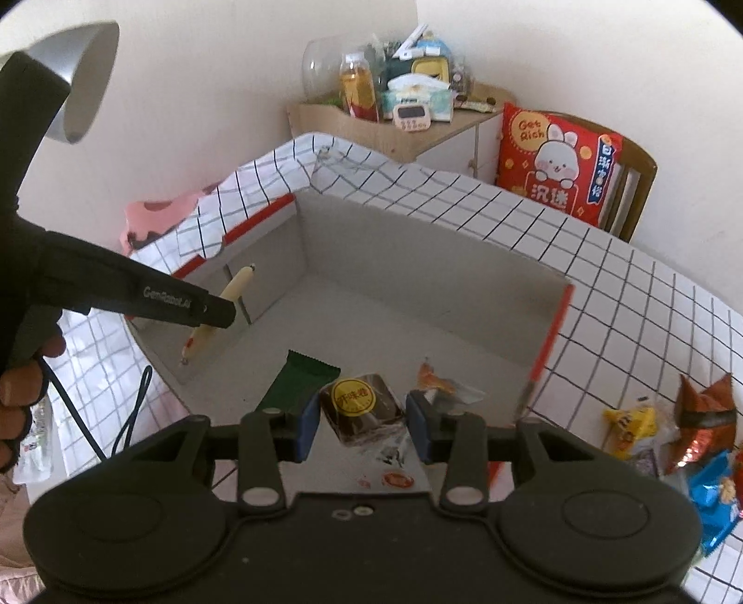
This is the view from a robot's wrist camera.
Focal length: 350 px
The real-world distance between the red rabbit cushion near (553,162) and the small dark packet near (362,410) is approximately 92 cm.
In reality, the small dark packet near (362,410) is 3 cm wide.
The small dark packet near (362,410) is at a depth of 13 cm.
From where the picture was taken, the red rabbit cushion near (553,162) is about 76 cm away.
